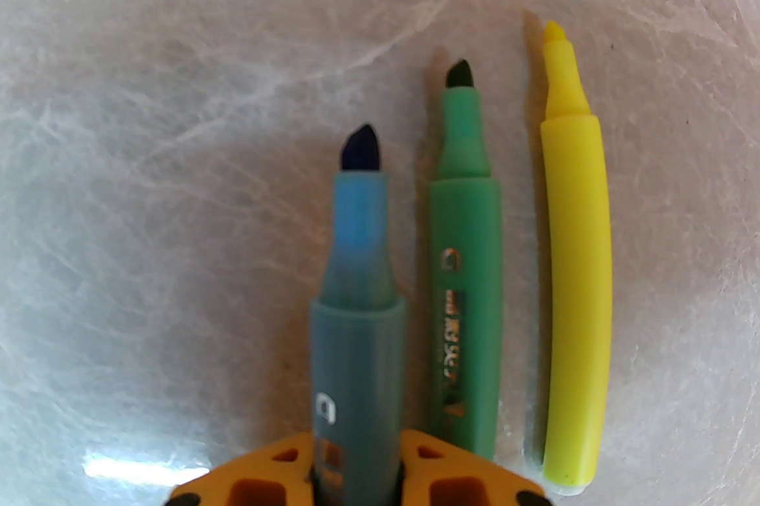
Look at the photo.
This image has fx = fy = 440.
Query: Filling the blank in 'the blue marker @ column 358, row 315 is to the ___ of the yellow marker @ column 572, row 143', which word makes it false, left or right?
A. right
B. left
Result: A
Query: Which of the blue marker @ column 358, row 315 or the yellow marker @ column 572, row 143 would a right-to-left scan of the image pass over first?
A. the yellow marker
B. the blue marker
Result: A
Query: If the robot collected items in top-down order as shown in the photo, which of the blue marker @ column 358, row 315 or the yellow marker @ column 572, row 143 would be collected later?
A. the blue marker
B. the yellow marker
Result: A
